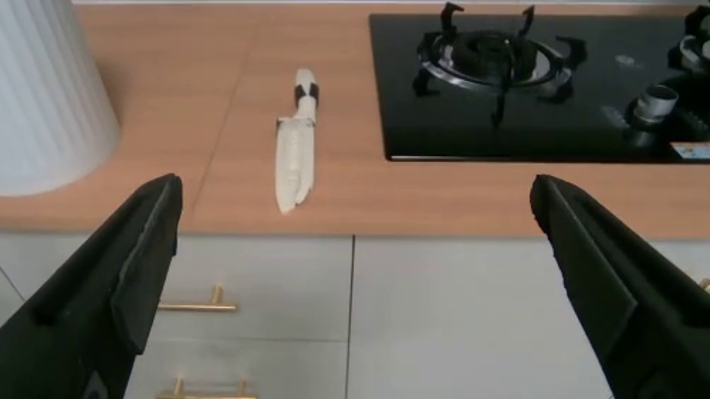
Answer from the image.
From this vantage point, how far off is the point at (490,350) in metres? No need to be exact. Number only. 0.63
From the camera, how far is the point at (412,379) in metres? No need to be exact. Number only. 0.70
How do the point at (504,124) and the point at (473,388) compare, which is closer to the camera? point at (504,124)
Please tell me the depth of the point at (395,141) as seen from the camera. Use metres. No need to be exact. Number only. 0.52
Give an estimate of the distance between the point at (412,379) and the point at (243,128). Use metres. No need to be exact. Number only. 0.45
